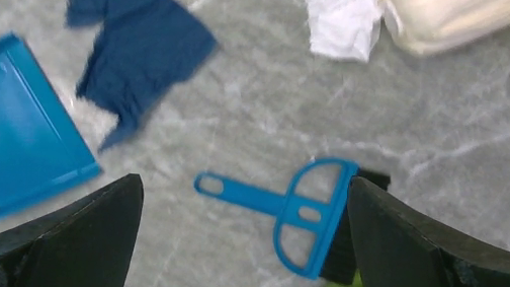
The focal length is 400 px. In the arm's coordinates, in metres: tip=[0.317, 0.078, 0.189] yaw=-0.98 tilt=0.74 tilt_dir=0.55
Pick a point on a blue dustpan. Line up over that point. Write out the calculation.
Blue dustpan: pixel (5, 148)
Spot straight below the gripper: (246, 128)
Offset right in the image ≈ -0.195 m
Offset up in the image ≈ -0.015 m
Image right, in the arm's axes = (cos(yaw), sin(yaw)) = (cos(-0.98), sin(-0.98)) = (0.557, -0.830)
Image up, in the arm's axes = (-sin(yaw), cos(yaw)) = (0.830, 0.557)
Move = offset right × image right + offset up × image up = -0.195 × (0.557, -0.830) + (-0.015) × (0.830, 0.557) = (-0.121, 0.153) m
Goal = tip + move = (0.317, 0.078) + (-0.121, 0.153) = (0.196, 0.231) m
Distance to move = √((-0.121)² + 0.153²) = 0.195 m
Lined up before the move (within 0.02 m)? 0.195 ≥ 0.02, so no
